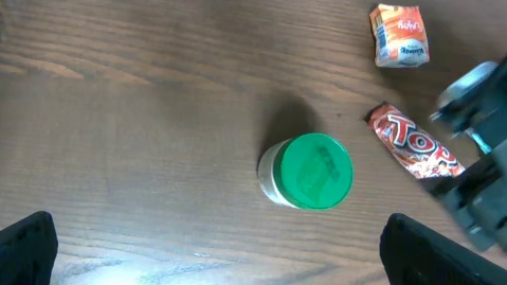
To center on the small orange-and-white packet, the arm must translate right.
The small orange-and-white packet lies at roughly 40 cm from the camera.
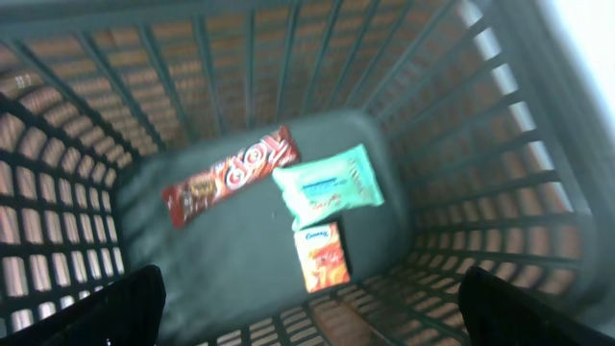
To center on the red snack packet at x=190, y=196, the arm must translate left.
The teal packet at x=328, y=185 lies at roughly 41 cm from the camera.
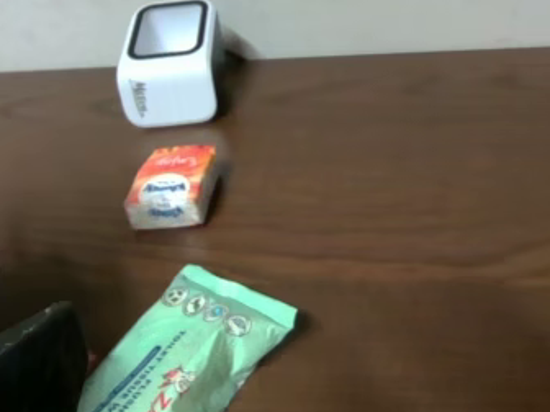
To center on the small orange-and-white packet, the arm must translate left.
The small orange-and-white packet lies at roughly 36 cm from the camera.
